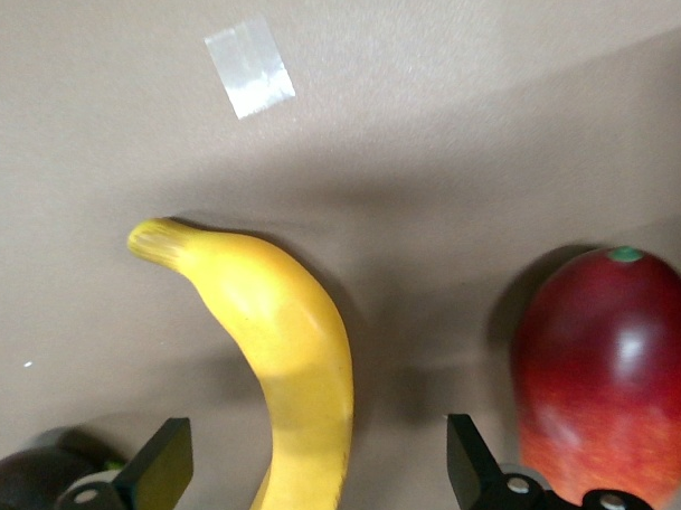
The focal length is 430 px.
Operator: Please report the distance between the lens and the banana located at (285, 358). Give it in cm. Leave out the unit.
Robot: 15.3
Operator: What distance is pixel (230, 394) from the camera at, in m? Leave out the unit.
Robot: 0.195
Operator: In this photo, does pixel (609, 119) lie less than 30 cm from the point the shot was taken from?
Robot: yep
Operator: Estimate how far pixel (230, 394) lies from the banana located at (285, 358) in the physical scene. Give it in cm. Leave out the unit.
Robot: 5.8
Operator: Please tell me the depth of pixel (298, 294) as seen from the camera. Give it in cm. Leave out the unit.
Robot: 15.4
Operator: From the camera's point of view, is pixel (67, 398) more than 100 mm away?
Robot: yep
